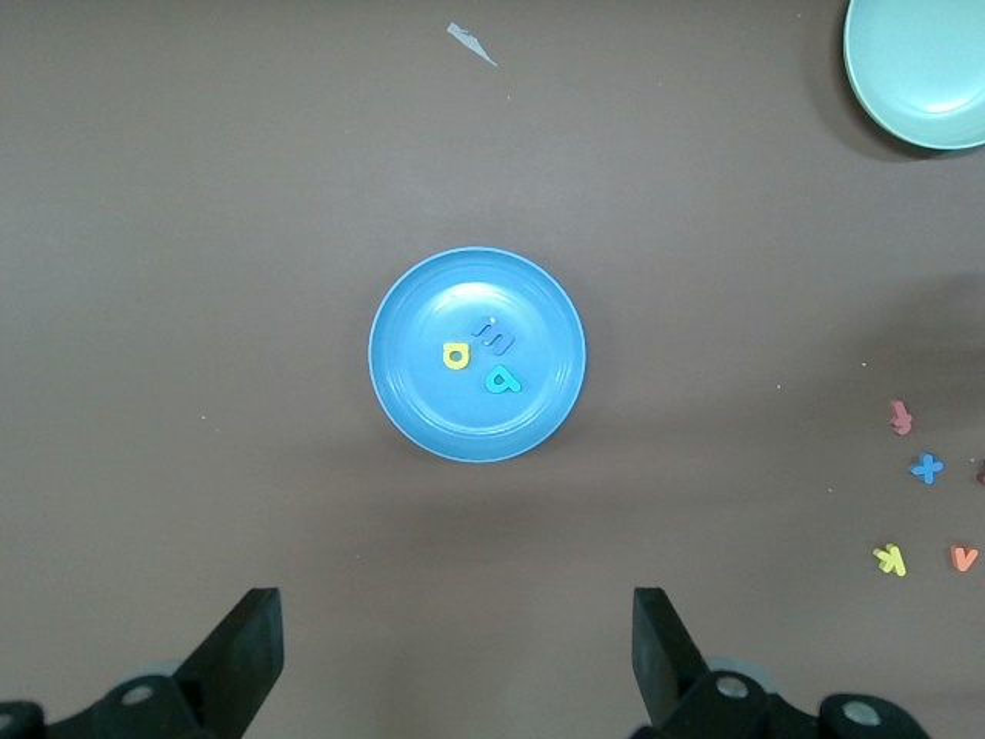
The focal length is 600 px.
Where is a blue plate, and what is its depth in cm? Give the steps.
Position in the image: (477, 337)
Endpoints: (370, 354), (585, 354)
Size in pixels = 585 - 370 = 215 px
Physical size ≈ 19.6 cm
Distance = focal length · physical size / size in pixels = 600 · 19.6 / 215 = 54.7 cm
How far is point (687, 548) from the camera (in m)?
0.590
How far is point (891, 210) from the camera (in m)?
0.549
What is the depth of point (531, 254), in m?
0.554
